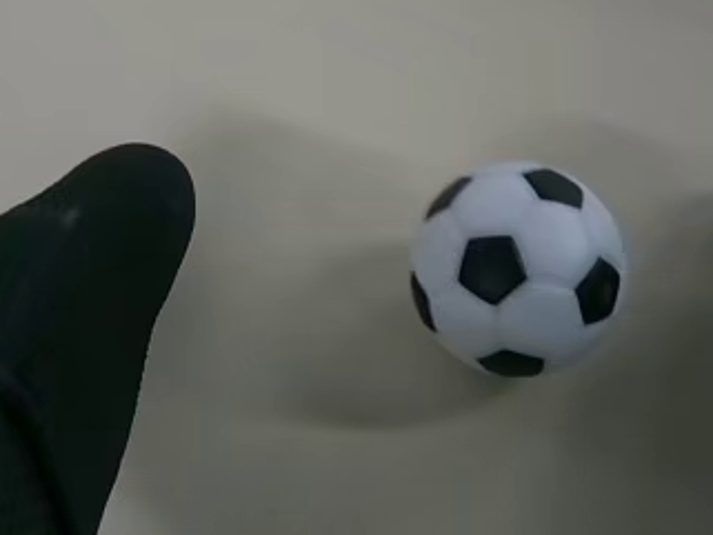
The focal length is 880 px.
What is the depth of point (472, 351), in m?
0.084
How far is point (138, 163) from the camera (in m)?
0.096
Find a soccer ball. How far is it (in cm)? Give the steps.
Location: (520, 251)
Edge pixels: (423, 227), (616, 312)
Size in pixels = √((616 - 423)² + (312 - 227)²) = 211 px
Physical size ≈ 2.0 cm
Depth = focal length · physical size / size in pixels = 880 · 2.0 / 211 = 8.3 cm
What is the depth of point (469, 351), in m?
0.084
